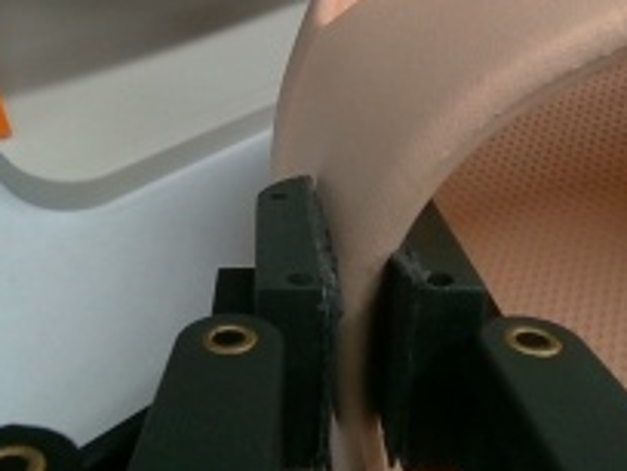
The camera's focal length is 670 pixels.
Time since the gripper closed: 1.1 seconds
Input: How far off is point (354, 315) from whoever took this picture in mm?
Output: 86 mm
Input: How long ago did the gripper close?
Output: 1.1 seconds ago
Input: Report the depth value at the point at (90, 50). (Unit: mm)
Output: 246 mm
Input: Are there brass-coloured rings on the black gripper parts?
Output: Yes, there are.
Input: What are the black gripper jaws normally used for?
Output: They are normally used for grasping and holding objects.
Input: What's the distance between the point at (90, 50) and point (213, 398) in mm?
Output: 216 mm
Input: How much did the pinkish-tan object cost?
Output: I can't tell its price from the photo.
